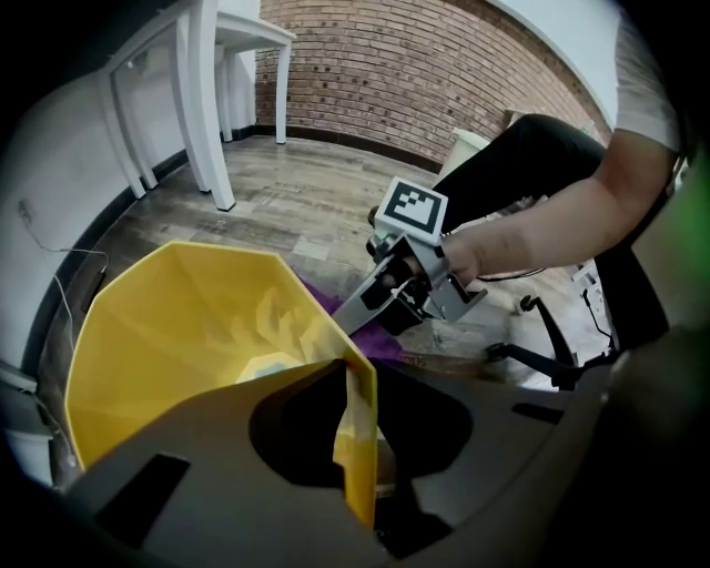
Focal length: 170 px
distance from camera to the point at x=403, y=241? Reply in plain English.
The point at x=403, y=241 lies at roughly 0.149 metres from the camera.
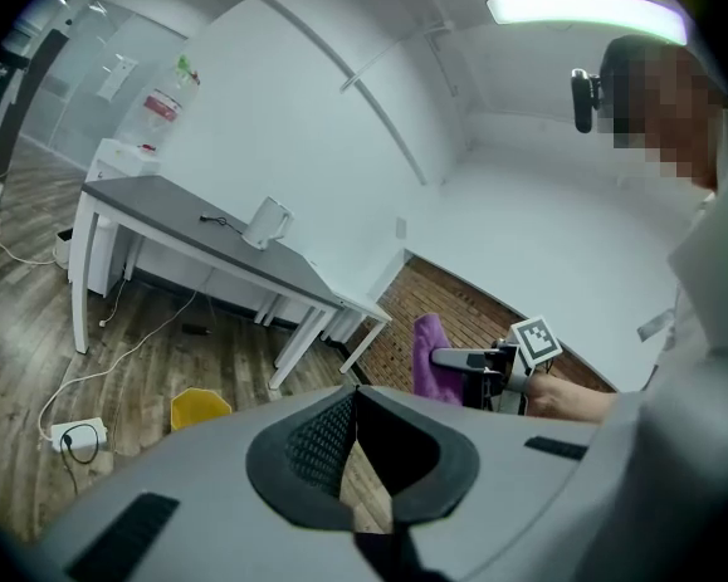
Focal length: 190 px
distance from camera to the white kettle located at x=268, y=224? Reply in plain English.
The white kettle located at x=268, y=224 lies at roughly 0.825 metres from the camera.
